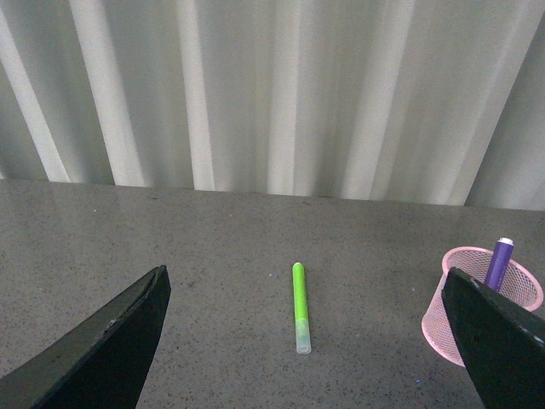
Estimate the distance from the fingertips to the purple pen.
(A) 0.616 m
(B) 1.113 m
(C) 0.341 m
(C)
